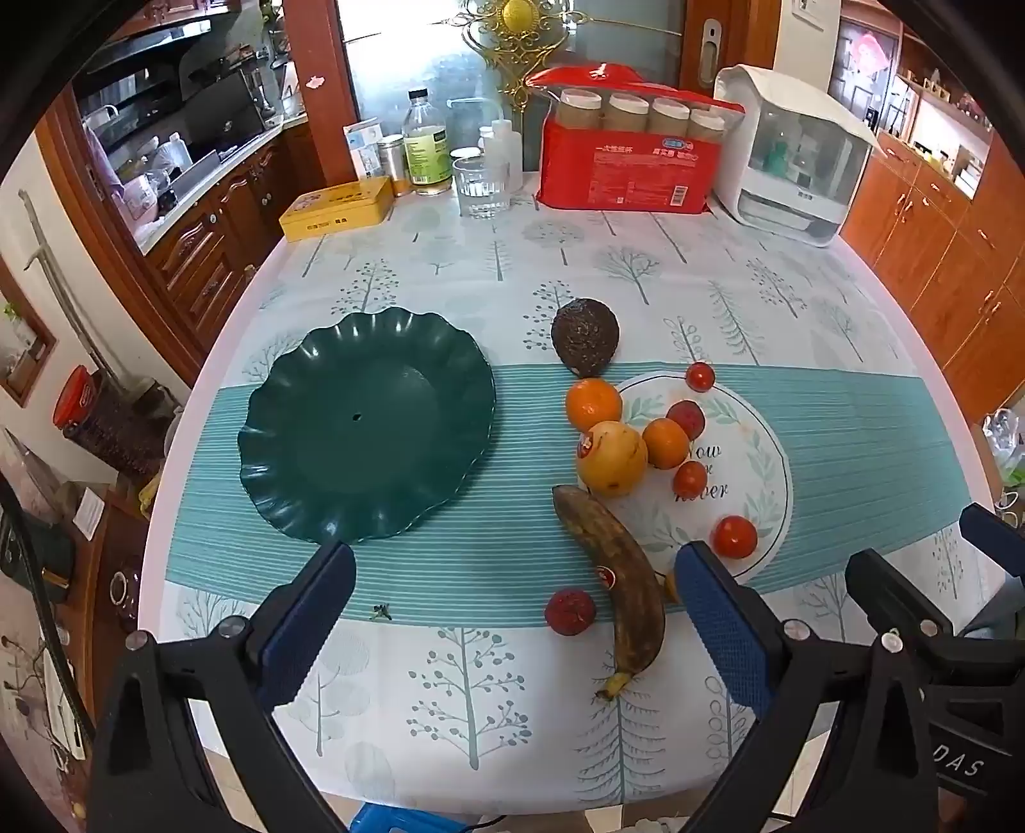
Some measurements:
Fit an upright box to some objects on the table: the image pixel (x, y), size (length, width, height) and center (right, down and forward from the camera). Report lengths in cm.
dark avocado: [585, 332], [5.7, 5.3, 5.6], [6.5, -6.2, 34.2] cm
dark green scalloped plate: [355, 432], [23.7, 22.8, 2.2], [-13.5, -0.2, 33.0] cm

